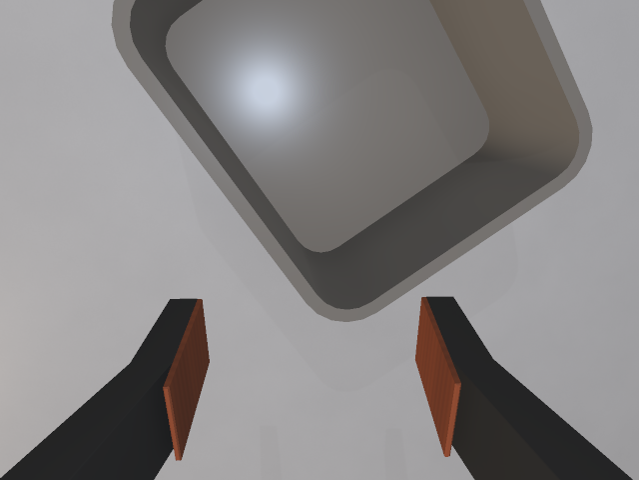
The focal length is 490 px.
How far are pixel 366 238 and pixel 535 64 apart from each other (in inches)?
4.26

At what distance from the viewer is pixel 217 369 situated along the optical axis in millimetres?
276

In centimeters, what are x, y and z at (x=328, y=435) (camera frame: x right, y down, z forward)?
(0.6, 12.0, 30.0)

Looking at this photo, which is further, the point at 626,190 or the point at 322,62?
the point at 626,190

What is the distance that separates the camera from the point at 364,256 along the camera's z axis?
23.2 centimetres

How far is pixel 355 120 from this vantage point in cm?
24.4

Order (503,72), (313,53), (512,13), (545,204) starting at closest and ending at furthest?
1. (512,13)
2. (503,72)
3. (313,53)
4. (545,204)

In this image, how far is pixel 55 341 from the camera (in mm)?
257

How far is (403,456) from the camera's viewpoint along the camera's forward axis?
0.313 metres

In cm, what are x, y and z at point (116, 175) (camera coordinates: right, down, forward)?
(-9.9, -3.1, 23.8)

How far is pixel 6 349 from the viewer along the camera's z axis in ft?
0.836

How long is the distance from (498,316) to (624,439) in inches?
5.68

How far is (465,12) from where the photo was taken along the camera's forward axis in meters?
0.209

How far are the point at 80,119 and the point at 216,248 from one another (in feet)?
0.289

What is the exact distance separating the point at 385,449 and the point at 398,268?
0.161 m

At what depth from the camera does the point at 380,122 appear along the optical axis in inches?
9.67

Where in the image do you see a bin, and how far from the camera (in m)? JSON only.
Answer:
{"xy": [364, 127], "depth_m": 0.245}

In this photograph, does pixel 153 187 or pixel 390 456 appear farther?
pixel 390 456
